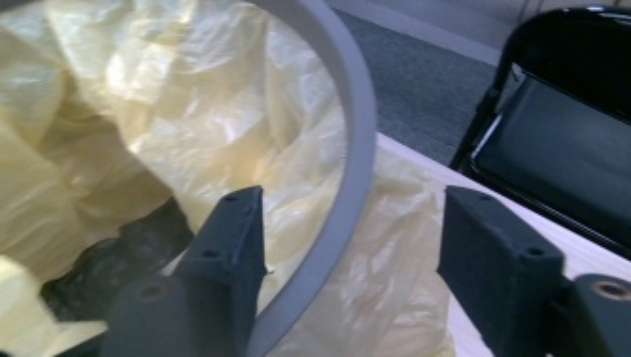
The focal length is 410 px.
Q1. Which one is more distant from the lens: the surface at 495,144 or the surface at 40,344?
A1. the surface at 495,144

Q2. whats closer to the camera the surface at 146,263 or the surface at 501,76
A2. the surface at 146,263

Q3. At what distance from the camera does the surface at 488,125 appear?
A3. 808 mm

Q4. Taking 100 mm as the threshold, is the surface at 150,127 beyond it from the camera? True or false?
A4. true

Q5. how far away is the surface at 567,119 from the camera in this shot
A5. 800 mm

Q6. what's the real distance the surface at 488,125 to the surface at 40,344
A6. 822 mm

Q7. What is the Euclidean distance between the surface at 501,76 and the surface at 150,127?
A7. 616 mm

